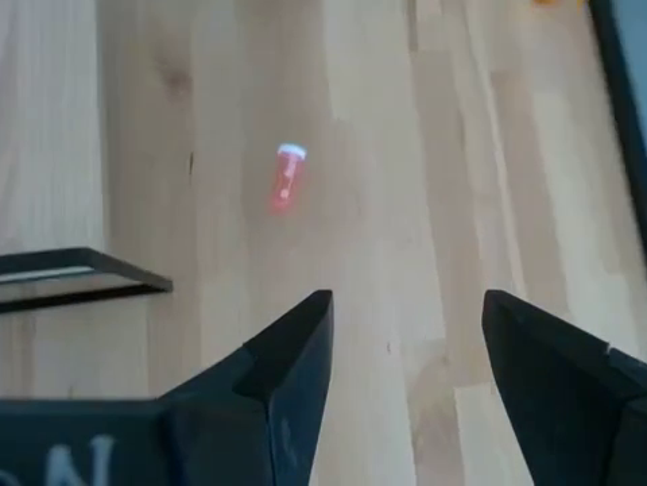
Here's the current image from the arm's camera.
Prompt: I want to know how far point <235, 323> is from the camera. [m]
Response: ~0.416 metres

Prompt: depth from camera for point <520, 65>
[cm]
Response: ~49.7 centimetres

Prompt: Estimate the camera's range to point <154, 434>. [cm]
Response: ~4.1 centimetres

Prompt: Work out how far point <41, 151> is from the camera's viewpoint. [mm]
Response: ~287 millimetres

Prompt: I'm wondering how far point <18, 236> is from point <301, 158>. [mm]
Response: ~251 millimetres

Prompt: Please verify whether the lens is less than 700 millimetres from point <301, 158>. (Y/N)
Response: Y

